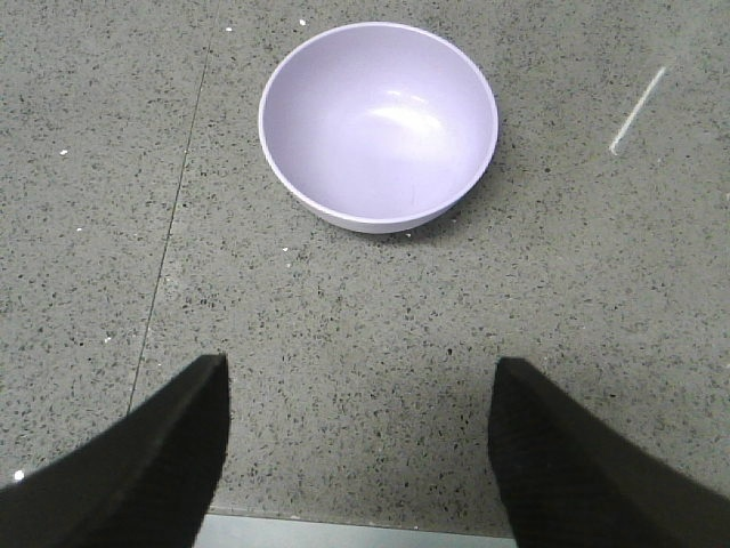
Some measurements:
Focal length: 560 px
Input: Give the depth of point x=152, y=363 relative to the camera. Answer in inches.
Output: Close to 12.5 inches.
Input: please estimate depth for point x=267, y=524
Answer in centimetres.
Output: It's roughly 28.7 centimetres from the lens.
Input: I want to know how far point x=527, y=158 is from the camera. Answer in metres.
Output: Around 0.371 metres.
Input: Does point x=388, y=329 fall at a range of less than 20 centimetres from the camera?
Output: No.
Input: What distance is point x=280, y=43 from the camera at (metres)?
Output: 0.406 metres, roughly.
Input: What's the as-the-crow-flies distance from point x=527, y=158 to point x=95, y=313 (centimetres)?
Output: Somewhere around 28.2 centimetres.
